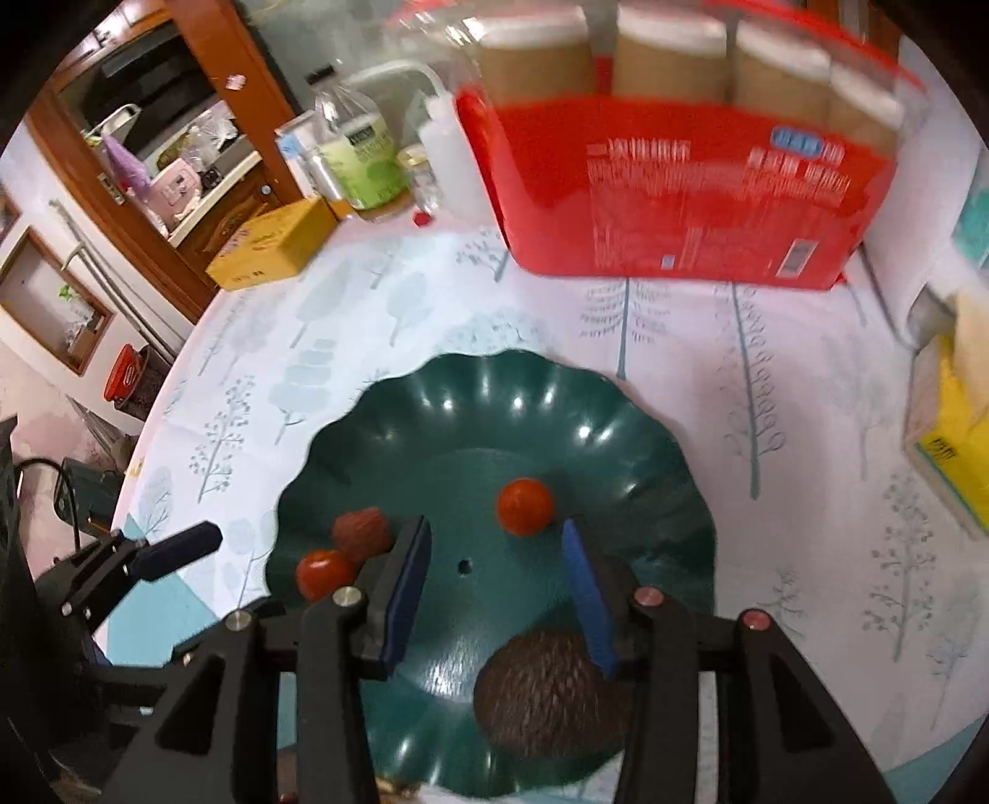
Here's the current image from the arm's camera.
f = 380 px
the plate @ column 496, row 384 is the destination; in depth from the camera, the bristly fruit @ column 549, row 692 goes farther
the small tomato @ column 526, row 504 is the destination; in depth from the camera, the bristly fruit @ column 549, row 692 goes farther
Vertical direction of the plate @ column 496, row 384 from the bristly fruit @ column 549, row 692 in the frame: up
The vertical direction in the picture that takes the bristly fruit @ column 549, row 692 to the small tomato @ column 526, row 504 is up.
